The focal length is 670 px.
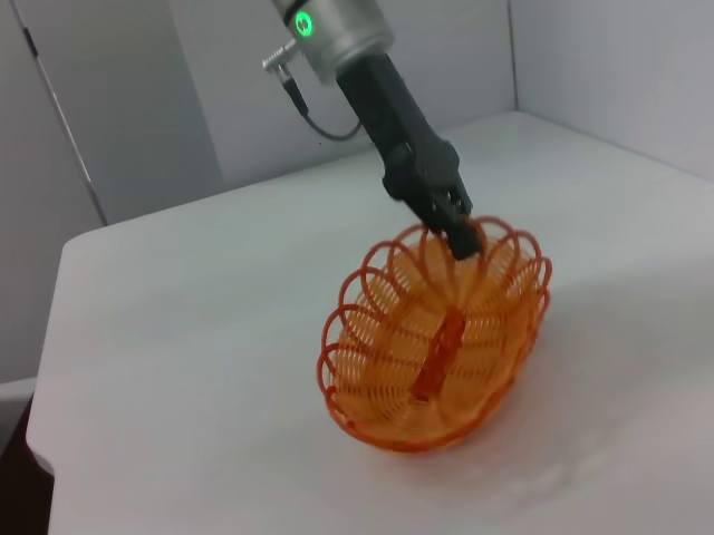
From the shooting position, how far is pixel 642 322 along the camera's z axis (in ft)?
1.449

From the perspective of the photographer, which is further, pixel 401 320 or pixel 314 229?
pixel 314 229

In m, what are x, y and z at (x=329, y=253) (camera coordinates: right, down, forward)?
(-0.032, -0.015, 0.628)

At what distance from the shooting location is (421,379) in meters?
0.413

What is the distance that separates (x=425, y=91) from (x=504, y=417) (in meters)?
0.585

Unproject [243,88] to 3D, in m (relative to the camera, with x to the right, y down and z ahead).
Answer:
(-0.143, -0.215, 0.807)

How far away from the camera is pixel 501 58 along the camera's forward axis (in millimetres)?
889

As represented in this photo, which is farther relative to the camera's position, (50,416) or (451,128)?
(451,128)

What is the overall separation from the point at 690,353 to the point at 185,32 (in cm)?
62.2

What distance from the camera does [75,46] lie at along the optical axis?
0.955 m

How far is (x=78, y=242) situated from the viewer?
78.5 centimetres

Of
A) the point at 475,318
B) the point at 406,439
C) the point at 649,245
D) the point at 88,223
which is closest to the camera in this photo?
the point at 406,439

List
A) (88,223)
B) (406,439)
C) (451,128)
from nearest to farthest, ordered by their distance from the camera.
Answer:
(406,439) < (451,128) < (88,223)

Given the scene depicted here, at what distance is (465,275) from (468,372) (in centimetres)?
6.4

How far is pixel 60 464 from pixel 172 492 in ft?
0.305

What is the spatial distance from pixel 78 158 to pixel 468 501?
903 mm

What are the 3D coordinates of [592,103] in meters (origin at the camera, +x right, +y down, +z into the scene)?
(0.250, -0.182, 0.744)

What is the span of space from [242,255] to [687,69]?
1.438 ft

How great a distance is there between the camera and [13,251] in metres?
1.097

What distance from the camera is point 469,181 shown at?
2.360 ft

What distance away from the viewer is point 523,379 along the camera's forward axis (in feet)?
1.359

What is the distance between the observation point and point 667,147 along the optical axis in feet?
2.131
